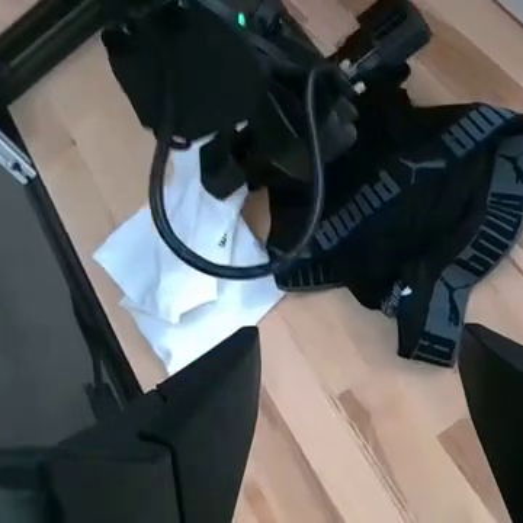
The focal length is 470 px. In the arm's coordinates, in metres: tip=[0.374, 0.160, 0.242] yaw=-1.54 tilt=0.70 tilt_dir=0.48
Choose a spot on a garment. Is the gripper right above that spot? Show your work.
Garment: pixel (430, 204)
Spot straight below the gripper: (454, 370)
Offset right in the image ≈ -0.006 m
Offset up in the image ≈ 0.116 m
Image right, in the arm's axes = (cos(yaw), sin(yaw)) = (cos(-1.54), sin(-1.54)) = (0.031, -1.000)
Image up, in the arm's axes = (-sin(yaw), cos(yaw)) = (1.000, 0.031)
Move = offset right × image right + offset up × image up = -0.006 × (0.031, -1.000) + 0.116 × (1.000, 0.031) = (0.116, 0.010) m
New position = tip + move = (0.374, 0.160) + (0.116, 0.010) = (0.490, 0.170) m
Distance to move = √(0.116² + 0.010²) = 0.116 m
Lined up (within 0.02 m)? 0.116 ≥ 0.02, so no
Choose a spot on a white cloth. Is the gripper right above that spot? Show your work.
White cloth: pixel (175, 276)
Spot straight below the gripper: (454, 370)
Offset right in the image ≈ -0.211 m
Offset up in the image ≈ 0.075 m
Image right, in the arm's axes = (cos(yaw), sin(yaw)) = (cos(-1.54), sin(-1.54)) = (0.031, -1.000)
Image up, in the arm's axes = (-sin(yaw), cos(yaw)) = (1.000, 0.031)
Move = offset right × image right + offset up × image up = -0.211 × (0.031, -1.000) + 0.075 × (1.000, 0.031) = (0.068, 0.213) m
New position = tip + move = (0.374, 0.160) + (0.068, 0.213) = (0.442, 0.373) m
Distance to move = √(0.068² + 0.213²) = 0.224 m
Lined up (within 0.02 m)? 0.224 ≥ 0.02, so no
